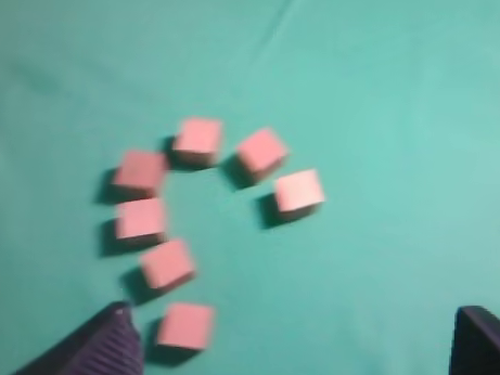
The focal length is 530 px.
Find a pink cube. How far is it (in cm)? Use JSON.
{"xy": [186, 326], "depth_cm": 39.2}
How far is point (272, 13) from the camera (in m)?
0.53
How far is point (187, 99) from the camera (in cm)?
49.0
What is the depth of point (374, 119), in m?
0.49
